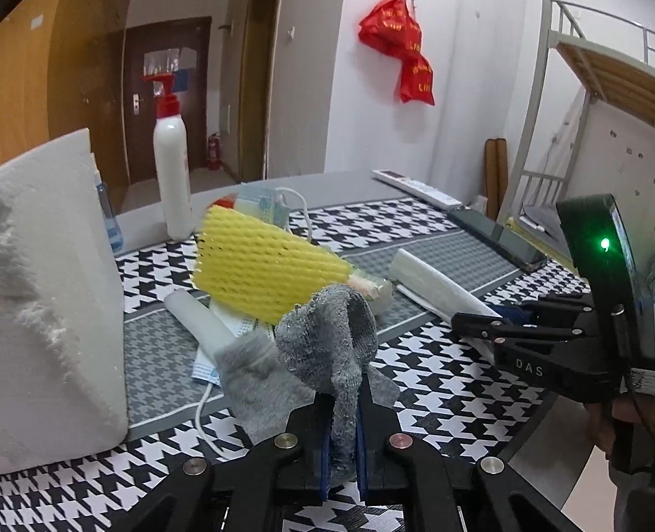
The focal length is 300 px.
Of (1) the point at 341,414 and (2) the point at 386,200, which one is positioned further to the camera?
(2) the point at 386,200

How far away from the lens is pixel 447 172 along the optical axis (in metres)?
1.865

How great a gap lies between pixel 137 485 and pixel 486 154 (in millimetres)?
2474

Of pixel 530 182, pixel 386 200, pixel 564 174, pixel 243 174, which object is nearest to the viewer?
pixel 386 200

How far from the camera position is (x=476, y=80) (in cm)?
153.3

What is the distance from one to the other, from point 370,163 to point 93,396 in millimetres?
1590

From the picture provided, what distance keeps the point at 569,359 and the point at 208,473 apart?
0.166 meters

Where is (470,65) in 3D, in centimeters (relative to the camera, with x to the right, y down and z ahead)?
(88.2, -134.8, 144.0)

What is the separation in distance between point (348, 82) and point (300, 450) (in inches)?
58.17

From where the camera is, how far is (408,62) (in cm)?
122.5

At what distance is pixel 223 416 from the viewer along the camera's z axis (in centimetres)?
15.4

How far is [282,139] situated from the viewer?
178.1cm

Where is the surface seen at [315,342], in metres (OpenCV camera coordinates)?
(-0.003, 0.022, 0.085)

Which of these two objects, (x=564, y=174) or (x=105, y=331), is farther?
(x=564, y=174)

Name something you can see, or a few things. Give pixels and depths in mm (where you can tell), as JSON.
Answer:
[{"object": "yellow foam net", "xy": [262, 265]}, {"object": "big white foam block", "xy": [36, 299]}, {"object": "white pump bottle", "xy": [173, 173], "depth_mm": 285}, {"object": "grey sock", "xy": [335, 352], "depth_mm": 82}]

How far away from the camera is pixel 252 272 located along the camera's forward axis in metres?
0.199

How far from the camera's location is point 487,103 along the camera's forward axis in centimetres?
168.6

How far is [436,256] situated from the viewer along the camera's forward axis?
0.333 meters
